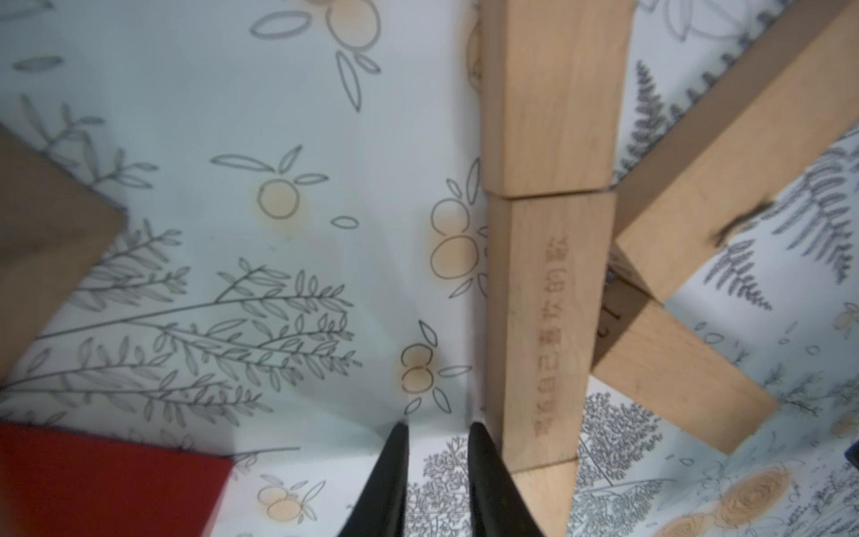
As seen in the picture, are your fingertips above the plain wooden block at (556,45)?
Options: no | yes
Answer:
no
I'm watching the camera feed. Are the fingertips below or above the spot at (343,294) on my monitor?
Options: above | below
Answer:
below
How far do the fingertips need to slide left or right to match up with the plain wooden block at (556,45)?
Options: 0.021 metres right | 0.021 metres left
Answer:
0.021 metres right
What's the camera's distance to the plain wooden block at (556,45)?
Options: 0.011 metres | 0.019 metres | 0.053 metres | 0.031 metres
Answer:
0.053 metres
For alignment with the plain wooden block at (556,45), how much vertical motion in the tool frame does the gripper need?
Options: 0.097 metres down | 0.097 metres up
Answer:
0.097 metres up
